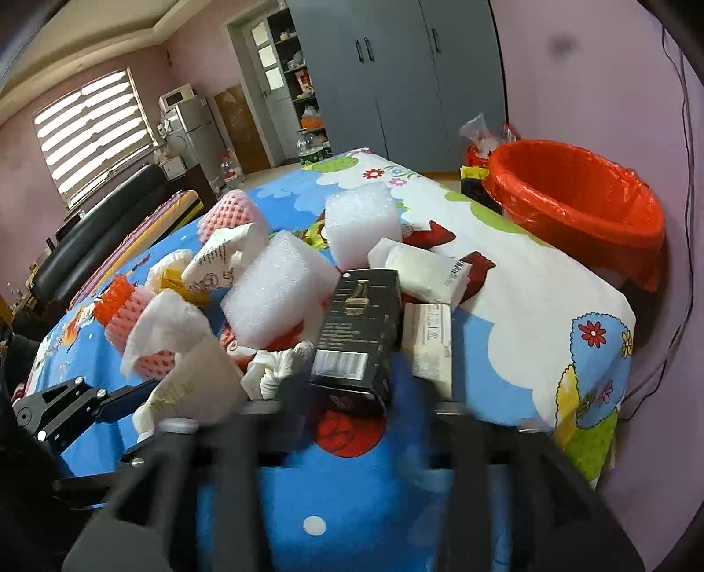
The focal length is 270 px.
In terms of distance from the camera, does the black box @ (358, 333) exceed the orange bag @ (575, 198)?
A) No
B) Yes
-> A) No
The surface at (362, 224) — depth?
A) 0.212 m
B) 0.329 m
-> A) 0.212 m
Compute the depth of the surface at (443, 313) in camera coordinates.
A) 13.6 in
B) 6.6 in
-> B) 6.6 in
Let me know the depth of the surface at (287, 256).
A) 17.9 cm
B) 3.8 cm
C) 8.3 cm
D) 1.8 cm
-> A) 17.9 cm
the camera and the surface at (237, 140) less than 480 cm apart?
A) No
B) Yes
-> B) Yes
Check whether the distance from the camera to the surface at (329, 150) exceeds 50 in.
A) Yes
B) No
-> A) Yes
